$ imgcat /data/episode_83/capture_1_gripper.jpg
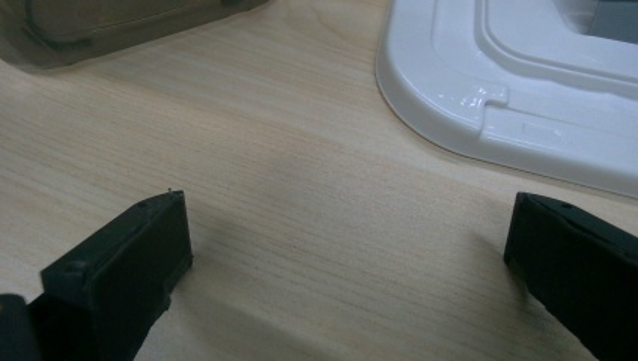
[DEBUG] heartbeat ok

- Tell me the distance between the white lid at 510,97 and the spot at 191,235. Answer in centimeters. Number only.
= 11.4
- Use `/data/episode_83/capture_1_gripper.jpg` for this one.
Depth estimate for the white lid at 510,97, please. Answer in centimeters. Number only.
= 11.1
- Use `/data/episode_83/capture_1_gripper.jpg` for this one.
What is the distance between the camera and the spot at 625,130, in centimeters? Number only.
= 10.8
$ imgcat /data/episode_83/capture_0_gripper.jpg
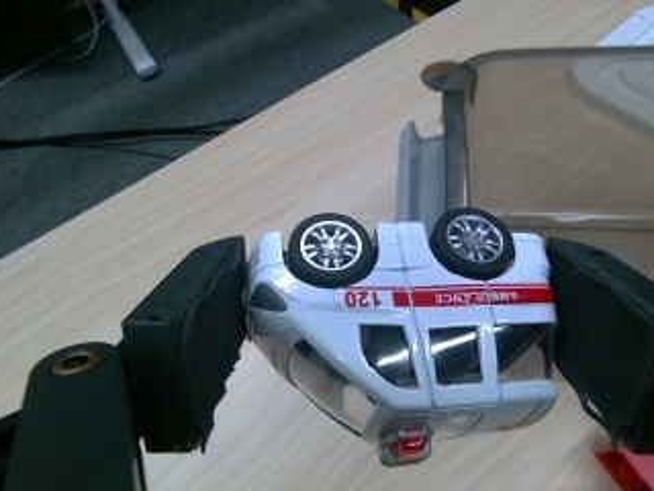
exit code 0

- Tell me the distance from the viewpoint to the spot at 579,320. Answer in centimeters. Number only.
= 8.2
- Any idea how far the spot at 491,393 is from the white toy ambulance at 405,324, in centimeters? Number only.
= 2.0
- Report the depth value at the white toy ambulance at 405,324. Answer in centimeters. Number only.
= 8.3
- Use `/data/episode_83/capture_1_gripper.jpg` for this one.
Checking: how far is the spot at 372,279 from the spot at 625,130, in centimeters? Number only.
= 9.8
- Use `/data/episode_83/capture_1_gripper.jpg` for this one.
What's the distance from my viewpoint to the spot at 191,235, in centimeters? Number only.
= 9.9
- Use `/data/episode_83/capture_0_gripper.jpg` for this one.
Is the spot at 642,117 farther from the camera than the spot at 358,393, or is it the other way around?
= spot at 642,117
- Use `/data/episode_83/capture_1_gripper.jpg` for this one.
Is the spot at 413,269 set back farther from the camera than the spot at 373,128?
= No
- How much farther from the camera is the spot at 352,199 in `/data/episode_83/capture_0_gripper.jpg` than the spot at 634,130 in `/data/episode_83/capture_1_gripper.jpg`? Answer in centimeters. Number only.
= 25.5
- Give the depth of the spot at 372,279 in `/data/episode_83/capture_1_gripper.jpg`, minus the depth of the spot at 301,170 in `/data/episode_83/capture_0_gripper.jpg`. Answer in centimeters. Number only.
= -29.5
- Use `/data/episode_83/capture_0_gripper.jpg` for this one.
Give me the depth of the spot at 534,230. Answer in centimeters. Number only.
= 32.1
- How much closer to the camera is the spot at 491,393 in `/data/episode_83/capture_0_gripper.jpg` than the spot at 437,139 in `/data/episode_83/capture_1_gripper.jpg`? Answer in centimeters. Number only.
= 3.3
